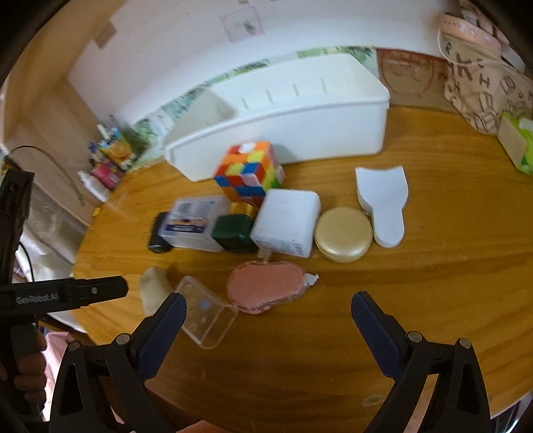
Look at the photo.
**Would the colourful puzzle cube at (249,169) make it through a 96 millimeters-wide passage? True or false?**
True.

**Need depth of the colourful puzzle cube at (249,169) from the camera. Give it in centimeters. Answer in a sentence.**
Seen from the camera, the colourful puzzle cube at (249,169) lies at a depth of 20.0 centimeters.

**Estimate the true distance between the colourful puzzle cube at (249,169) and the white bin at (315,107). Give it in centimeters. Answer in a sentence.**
The 3D distance between the colourful puzzle cube at (249,169) and the white bin at (315,107) comes to 9.5 centimeters.

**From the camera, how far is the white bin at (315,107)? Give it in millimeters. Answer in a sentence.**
The white bin at (315,107) is at a depth of 174 millimeters.

